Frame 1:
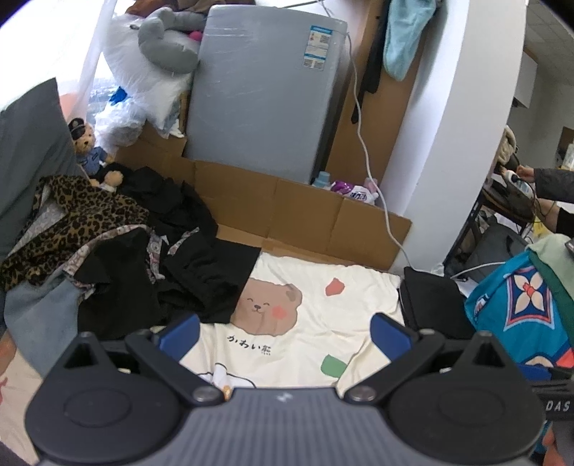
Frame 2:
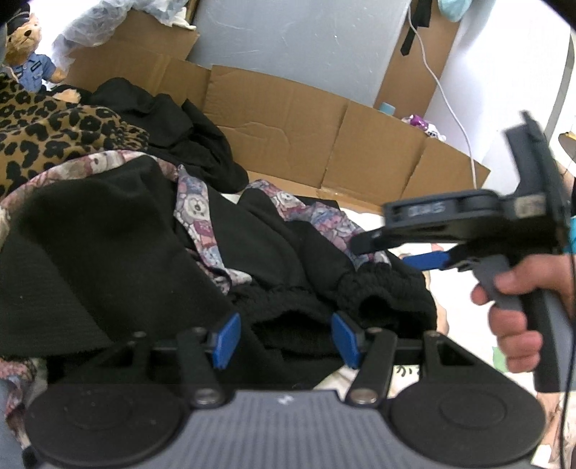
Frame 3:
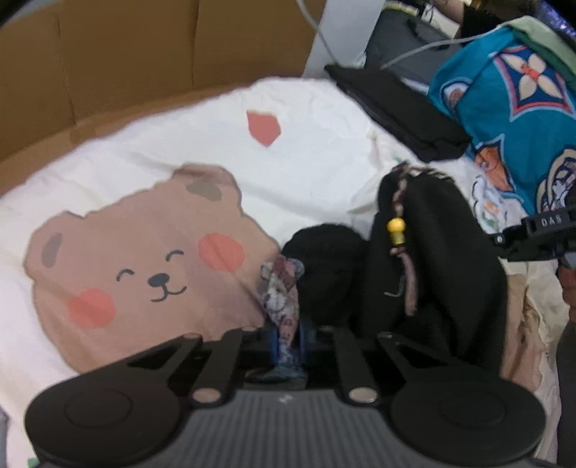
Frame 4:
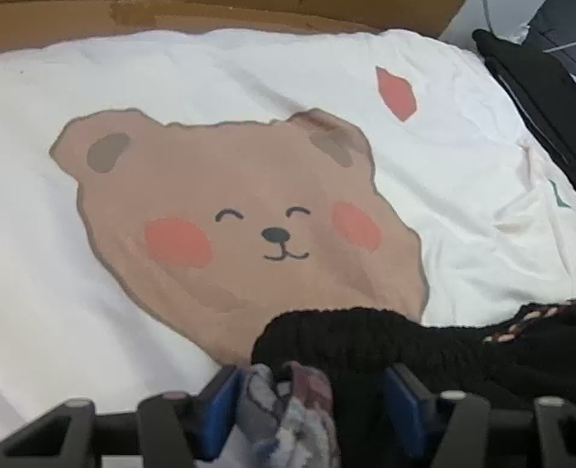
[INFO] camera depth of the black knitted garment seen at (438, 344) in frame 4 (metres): 0.18
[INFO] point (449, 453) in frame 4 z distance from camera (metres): 0.07
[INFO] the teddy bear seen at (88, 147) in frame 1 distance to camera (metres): 0.63
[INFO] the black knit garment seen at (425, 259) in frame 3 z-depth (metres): 0.16
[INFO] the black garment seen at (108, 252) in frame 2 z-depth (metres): 0.15
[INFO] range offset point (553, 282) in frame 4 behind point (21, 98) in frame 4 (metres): 0.08
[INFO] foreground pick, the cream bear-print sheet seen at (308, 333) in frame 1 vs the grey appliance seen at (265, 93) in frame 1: cream bear-print sheet
